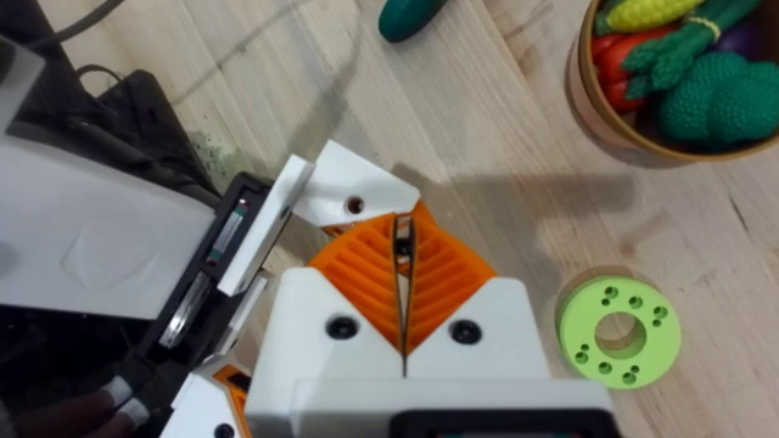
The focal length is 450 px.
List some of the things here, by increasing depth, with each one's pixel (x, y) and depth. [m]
1. green toy broccoli: [724, 100], 0.251 m
2. green toy asparagus: [660, 65], 0.264 m
3. purple toy eggplant: [744, 39], 0.269 m
4. red toy pepper: [609, 51], 0.282 m
5. wooden bowl: [617, 135], 0.288 m
6. lime green ring: [655, 347], 0.343 m

